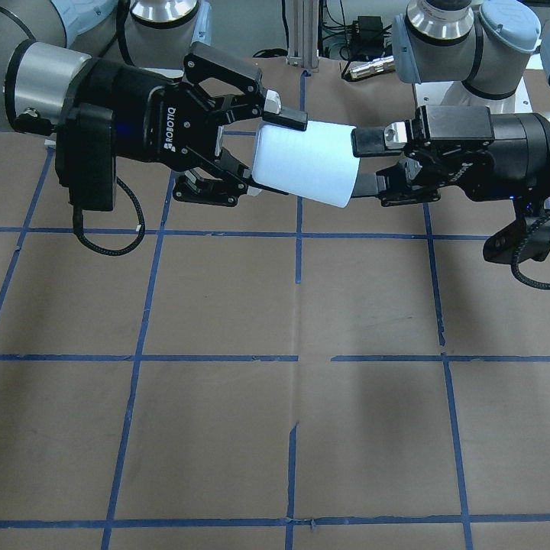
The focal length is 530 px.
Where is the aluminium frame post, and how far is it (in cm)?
(303, 15), 109.4 cm
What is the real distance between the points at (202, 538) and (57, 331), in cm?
40.6
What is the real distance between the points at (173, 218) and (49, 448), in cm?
42.8
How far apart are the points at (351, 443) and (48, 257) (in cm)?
61.0
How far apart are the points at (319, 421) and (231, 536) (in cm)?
19.5
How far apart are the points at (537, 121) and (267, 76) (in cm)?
84.6
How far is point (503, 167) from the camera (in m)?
0.438
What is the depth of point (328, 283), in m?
0.924
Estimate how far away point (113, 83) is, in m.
0.418
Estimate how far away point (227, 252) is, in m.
0.943
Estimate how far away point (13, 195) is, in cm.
98.6
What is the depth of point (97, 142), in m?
0.377
